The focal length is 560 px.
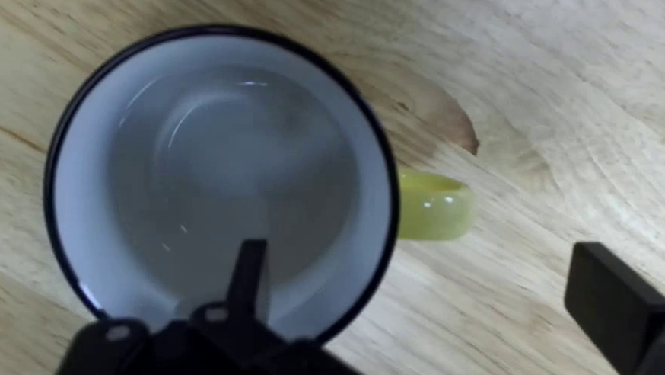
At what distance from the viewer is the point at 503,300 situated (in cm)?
25.2

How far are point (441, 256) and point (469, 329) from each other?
0.121 feet

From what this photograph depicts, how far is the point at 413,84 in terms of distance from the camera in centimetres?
23.3

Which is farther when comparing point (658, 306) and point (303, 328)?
point (303, 328)

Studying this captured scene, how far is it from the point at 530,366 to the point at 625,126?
0.375ft

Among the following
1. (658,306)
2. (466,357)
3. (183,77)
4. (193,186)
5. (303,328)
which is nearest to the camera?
(658,306)

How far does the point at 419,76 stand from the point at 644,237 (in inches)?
4.85

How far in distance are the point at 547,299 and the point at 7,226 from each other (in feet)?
0.778

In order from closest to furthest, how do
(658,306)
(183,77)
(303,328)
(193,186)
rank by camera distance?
(658,306), (303,328), (183,77), (193,186)

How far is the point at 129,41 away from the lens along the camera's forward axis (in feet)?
0.733

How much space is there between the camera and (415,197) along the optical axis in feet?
0.657

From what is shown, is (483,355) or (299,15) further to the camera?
(483,355)

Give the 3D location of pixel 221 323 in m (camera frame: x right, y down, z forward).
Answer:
(-0.022, 0.027, 0.111)

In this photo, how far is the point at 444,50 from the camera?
0.759 ft

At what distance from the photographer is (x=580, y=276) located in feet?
0.508

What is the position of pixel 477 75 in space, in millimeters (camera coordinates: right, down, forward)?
(60, -46, 234)

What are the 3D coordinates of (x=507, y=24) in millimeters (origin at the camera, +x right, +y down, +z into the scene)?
(71, -67, 231)

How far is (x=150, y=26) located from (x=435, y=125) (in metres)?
0.123

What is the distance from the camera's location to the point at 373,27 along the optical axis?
0.228 meters

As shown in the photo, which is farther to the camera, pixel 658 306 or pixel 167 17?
pixel 167 17

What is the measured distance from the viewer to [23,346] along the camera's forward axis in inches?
9.56

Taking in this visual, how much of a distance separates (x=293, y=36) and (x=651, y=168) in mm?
163

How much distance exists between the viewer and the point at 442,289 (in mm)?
249
